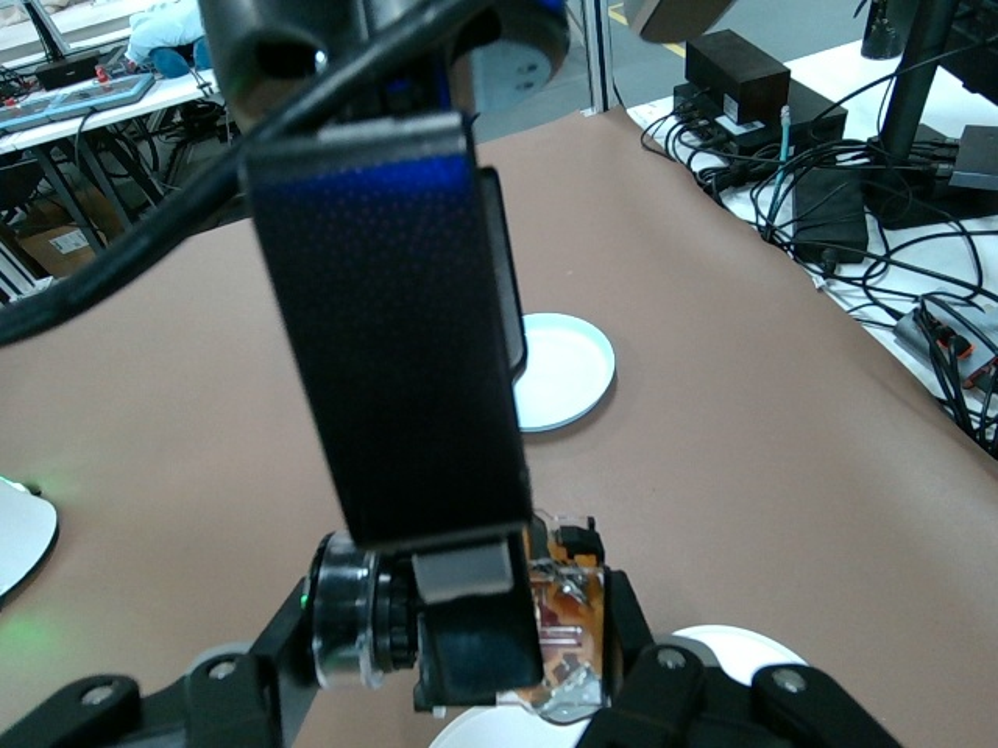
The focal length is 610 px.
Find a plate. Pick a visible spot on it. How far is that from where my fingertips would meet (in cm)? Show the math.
Where the fingertips would meet: pixel (462, 596), depth: about 16.4 cm
Plate: pixel (566, 377), depth: about 70.4 cm
Forward = object depth - fingertip depth = 70.4 - 16.4 = 54.0 cm
Right of the fingertips: about 8.6 cm
Down from the fingertips: about -5.8 cm
Distance = sqrt(forward^2 + right^2 + down^2) = sqrt(54.0^2 + 8.6^2 + (-5.8)^2) = 55.0 cm
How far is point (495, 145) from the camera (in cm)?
118.5
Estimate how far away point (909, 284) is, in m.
0.720
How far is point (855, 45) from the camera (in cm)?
120.8
